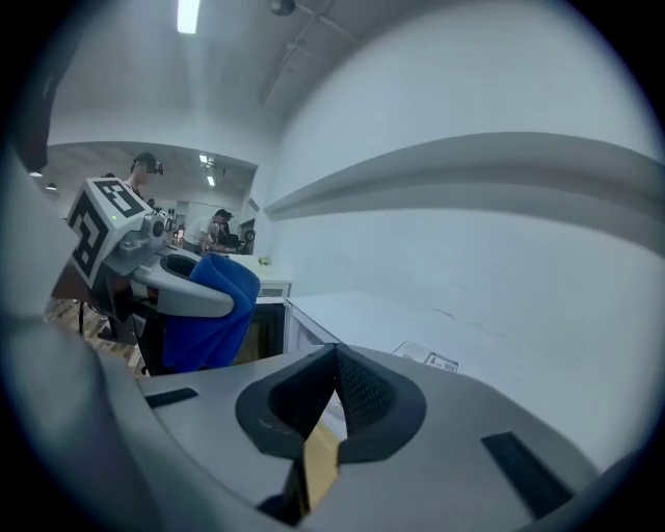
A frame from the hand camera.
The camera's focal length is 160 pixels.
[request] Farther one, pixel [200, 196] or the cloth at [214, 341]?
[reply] Pixel [200, 196].
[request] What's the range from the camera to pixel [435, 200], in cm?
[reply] 48.0 cm.
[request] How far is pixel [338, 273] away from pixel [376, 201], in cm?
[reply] 44.0 cm.
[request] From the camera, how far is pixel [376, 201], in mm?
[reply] 697 mm.
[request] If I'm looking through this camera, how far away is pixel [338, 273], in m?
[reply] 0.890 m.
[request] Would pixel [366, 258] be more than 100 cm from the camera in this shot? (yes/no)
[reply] No.
